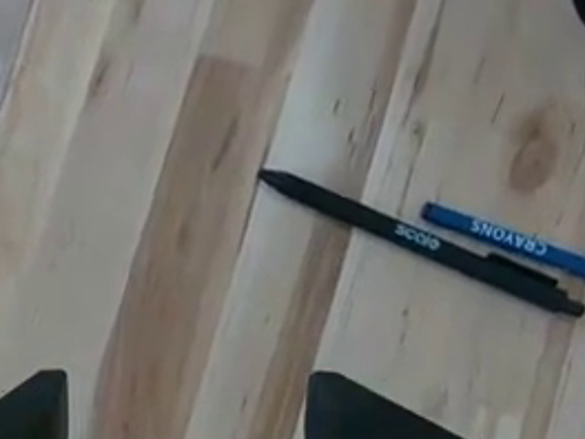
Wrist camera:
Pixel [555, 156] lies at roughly 33.8 centimetres from the camera.
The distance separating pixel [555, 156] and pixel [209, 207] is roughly 14.8 centimetres.
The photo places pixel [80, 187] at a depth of 31.3 centimetres.
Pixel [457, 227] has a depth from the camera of 32.4 centimetres.
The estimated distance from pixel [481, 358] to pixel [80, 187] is 18.6 centimetres.
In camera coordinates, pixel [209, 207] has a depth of 31.7 centimetres.
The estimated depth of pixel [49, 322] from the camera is 29.9 centimetres.
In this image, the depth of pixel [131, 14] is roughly 33.1 centimetres.
